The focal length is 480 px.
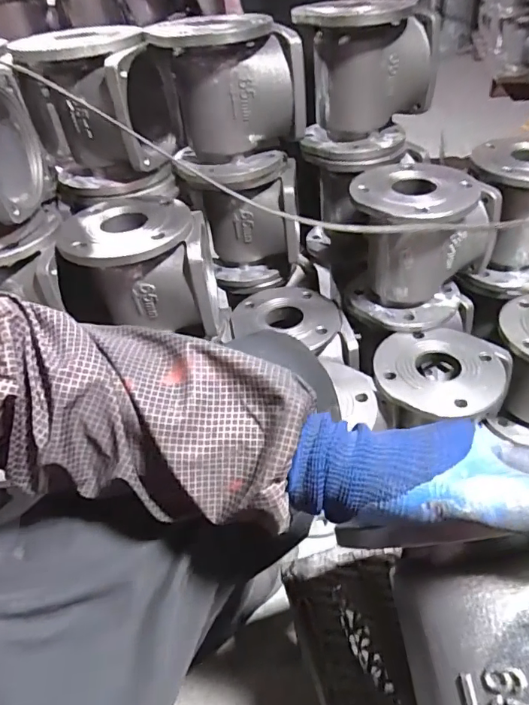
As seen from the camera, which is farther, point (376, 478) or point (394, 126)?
point (394, 126)

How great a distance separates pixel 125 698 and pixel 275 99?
71.7 cm

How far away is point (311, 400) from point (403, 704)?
0.309m

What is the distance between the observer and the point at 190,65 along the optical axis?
666 millimetres

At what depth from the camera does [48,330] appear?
278 millimetres

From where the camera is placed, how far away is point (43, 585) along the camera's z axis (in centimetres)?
30.2

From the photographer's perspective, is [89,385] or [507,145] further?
[507,145]

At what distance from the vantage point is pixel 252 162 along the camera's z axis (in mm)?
745

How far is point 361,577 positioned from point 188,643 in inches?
8.19

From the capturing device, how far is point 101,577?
0.306 metres

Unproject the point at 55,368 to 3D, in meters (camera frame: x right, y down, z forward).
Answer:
(-0.110, 0.008, 0.259)

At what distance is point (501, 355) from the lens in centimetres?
69.7

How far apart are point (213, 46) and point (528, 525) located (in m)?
0.646

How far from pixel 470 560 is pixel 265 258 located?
2.180ft

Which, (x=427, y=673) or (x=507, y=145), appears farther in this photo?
(x=507, y=145)

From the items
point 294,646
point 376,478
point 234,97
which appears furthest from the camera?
point 234,97

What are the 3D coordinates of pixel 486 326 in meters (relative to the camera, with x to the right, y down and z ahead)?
(0.418, -0.050, 0.880)

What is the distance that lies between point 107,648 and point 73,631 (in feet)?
0.081

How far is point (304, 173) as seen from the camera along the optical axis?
819mm

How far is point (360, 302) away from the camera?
0.781 meters

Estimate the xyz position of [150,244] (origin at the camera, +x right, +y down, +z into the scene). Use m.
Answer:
(-0.147, -0.141, 0.631)

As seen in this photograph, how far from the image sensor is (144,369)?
10.99 inches

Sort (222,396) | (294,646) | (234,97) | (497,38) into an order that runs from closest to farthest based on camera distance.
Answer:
(222,396) < (294,646) < (234,97) < (497,38)
